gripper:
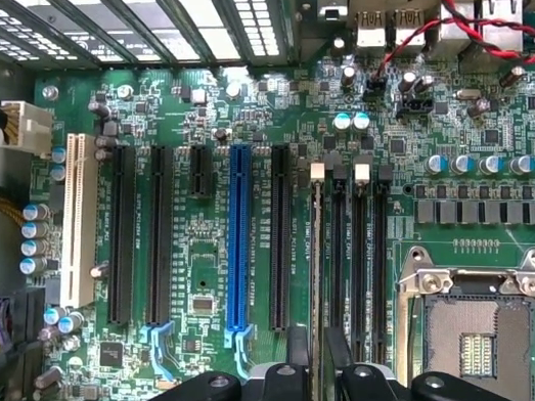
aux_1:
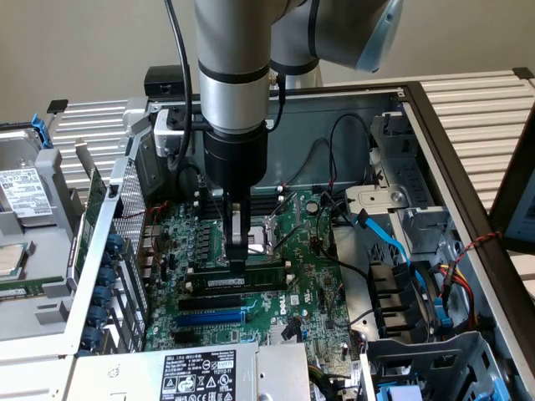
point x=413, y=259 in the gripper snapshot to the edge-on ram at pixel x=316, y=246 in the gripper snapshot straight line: 5cm
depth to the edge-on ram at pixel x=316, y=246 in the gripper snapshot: 20cm
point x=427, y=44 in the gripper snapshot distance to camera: 19cm
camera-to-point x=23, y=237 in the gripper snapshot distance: 22cm
